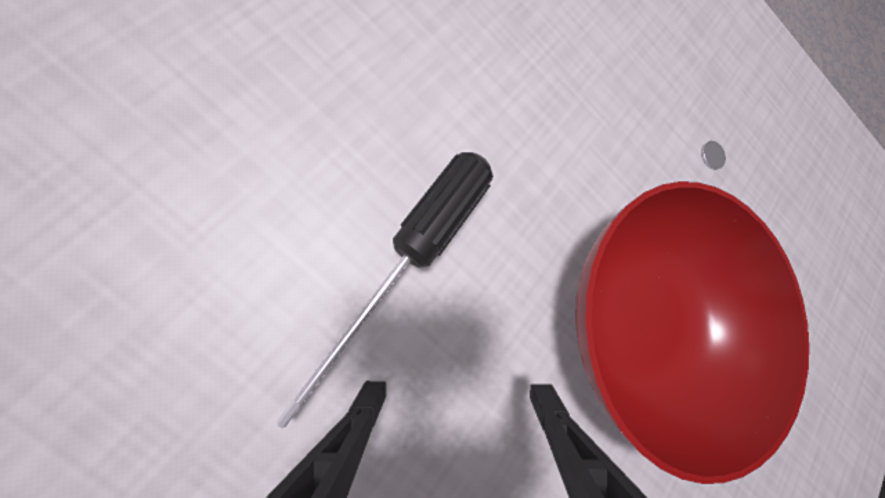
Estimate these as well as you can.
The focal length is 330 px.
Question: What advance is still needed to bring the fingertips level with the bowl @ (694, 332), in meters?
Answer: Approx. 0.064 meters.

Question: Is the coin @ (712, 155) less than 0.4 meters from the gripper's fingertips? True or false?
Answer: True.

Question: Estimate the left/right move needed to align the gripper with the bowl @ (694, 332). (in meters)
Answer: Right: 0.140 meters.

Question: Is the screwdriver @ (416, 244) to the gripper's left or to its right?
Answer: Left.

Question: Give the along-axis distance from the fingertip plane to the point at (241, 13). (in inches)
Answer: Approx. 0.9 inches.

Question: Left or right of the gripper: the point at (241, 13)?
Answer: Left.

